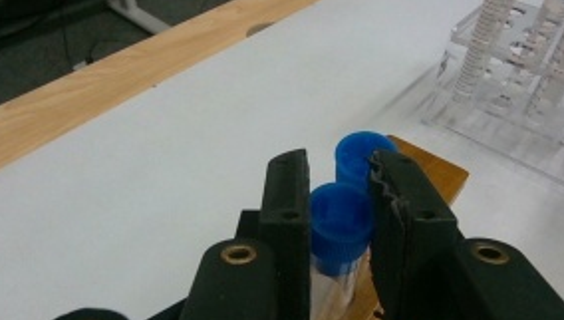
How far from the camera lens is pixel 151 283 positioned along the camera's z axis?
0.719 ft

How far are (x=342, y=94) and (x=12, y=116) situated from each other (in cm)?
25.9

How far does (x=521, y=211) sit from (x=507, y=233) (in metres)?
0.021

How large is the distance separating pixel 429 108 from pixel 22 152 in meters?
0.295

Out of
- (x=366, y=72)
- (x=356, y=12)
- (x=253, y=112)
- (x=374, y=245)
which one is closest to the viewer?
(x=374, y=245)

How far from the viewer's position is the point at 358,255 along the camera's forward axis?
0.088 m

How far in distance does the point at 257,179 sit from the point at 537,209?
17.2 centimetres

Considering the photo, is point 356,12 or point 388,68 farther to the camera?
point 356,12

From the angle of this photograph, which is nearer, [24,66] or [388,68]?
[388,68]

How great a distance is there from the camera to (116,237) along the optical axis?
0.239 metres

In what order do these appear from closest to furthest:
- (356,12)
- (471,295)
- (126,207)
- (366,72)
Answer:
(471,295), (126,207), (366,72), (356,12)

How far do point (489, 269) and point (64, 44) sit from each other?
1778 mm

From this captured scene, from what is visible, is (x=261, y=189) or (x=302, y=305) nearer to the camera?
(x=302, y=305)

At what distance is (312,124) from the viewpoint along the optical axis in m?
0.310

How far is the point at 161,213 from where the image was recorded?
251 millimetres

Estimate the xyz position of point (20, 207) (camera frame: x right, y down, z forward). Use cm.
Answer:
(-15.1, 2.8, 25.4)

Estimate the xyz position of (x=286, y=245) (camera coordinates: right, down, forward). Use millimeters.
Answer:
(1, 15, 75)

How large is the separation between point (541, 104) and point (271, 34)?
236mm

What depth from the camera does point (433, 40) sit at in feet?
1.313

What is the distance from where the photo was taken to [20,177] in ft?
0.889

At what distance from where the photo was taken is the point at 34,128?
33.6 centimetres

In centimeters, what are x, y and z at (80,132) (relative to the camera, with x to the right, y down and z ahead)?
(-13.8, -1.9, 30.2)

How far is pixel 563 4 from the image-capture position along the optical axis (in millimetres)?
267
